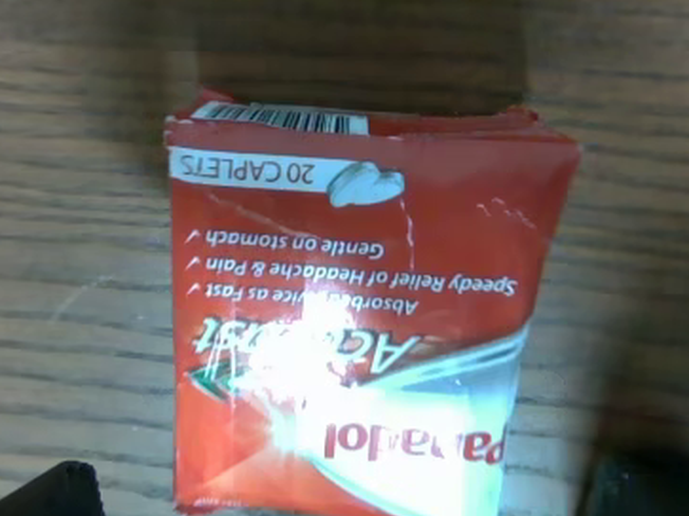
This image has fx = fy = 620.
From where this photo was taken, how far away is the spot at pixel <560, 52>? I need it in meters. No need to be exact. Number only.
0.13

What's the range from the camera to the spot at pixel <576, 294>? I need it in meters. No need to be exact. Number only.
0.15

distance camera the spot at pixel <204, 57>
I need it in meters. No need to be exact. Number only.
0.13

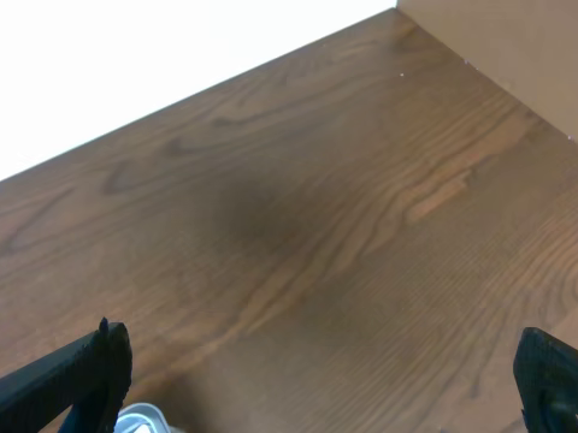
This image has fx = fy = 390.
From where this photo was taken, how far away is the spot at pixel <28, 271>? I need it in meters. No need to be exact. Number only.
0.46

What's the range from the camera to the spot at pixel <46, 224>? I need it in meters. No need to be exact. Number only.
0.49

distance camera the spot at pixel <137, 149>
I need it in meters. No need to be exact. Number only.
0.55

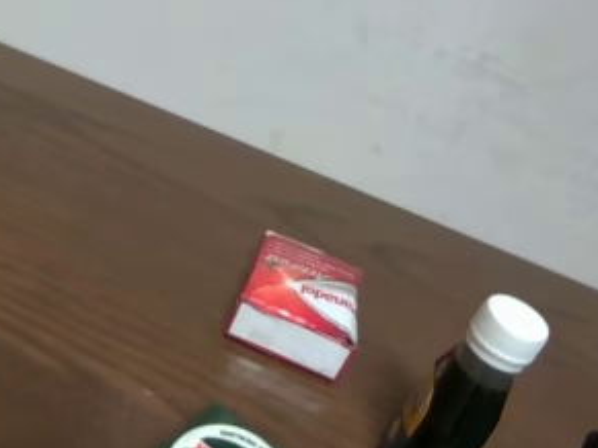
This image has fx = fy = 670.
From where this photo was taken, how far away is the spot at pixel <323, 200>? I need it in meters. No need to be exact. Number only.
0.58

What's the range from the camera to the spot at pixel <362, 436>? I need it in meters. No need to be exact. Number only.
0.36

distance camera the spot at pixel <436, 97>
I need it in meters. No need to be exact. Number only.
0.57

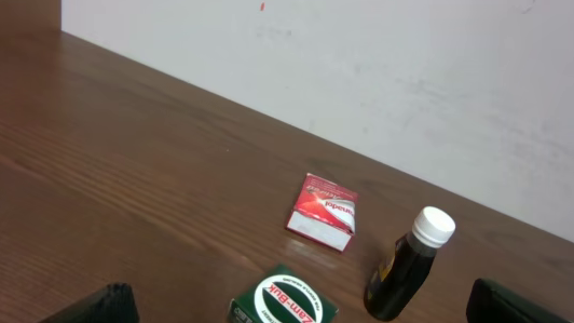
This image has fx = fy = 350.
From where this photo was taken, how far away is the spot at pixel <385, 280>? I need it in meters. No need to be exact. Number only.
0.30

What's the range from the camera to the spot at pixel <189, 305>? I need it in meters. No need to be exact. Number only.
0.27

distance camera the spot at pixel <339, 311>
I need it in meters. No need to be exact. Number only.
0.31

